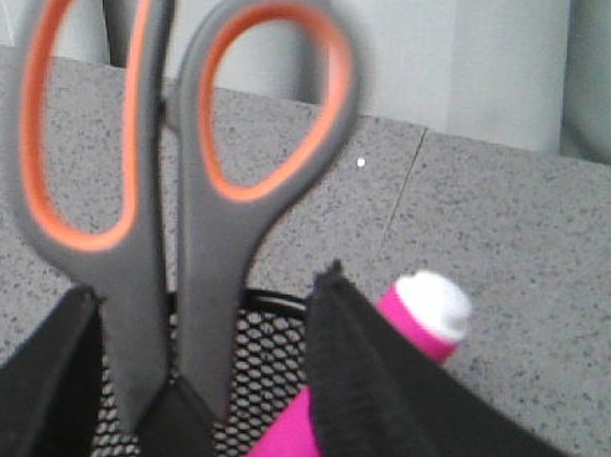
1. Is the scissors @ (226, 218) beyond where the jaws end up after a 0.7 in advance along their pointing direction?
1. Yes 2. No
1.
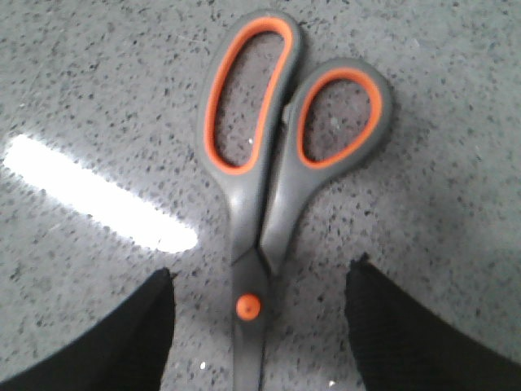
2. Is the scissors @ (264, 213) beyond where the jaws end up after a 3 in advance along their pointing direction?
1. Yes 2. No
2.
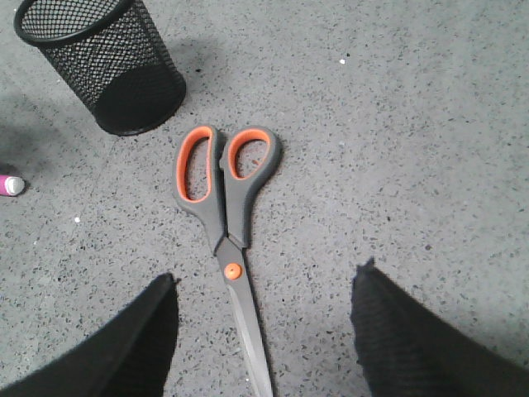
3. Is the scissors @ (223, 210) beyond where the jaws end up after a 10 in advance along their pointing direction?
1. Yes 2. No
2.
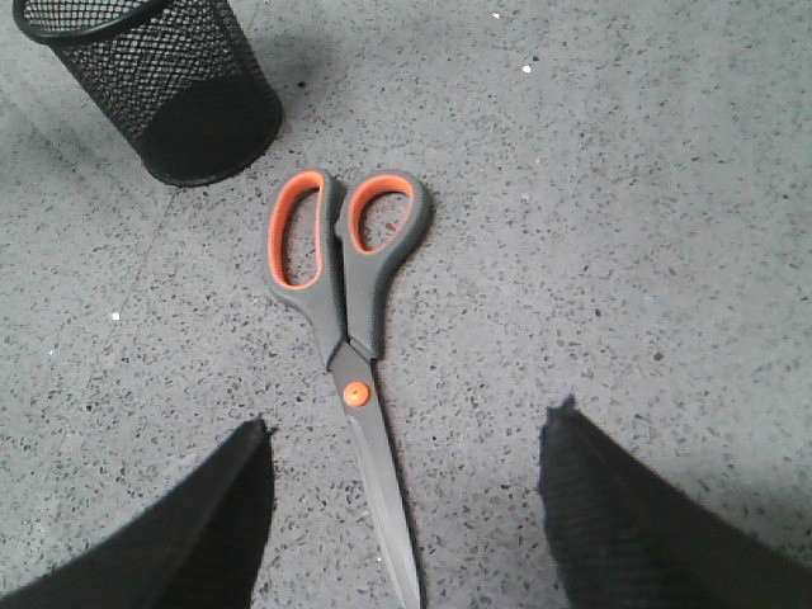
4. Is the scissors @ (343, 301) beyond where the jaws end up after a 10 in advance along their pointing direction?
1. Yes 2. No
2.
